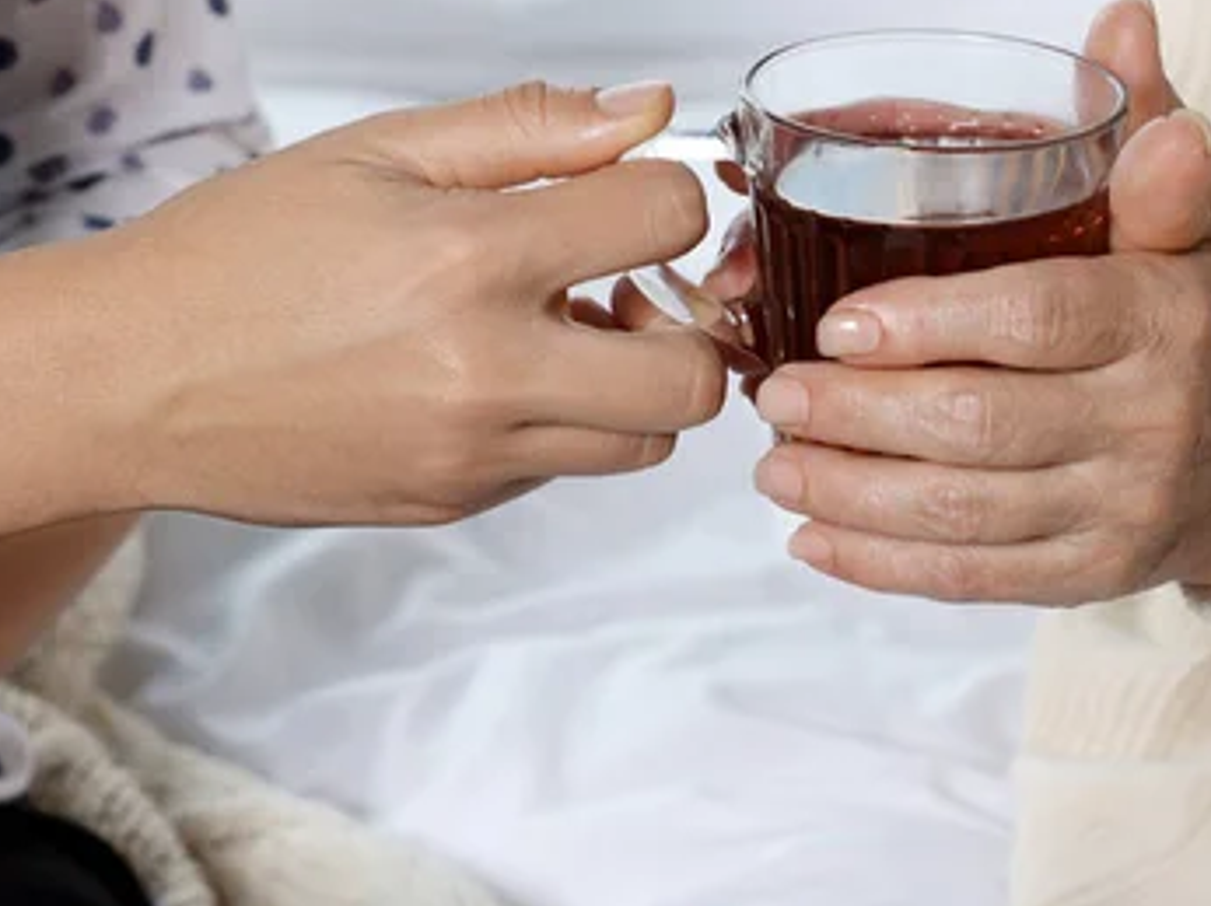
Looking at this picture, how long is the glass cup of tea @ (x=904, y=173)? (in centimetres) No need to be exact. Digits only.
10
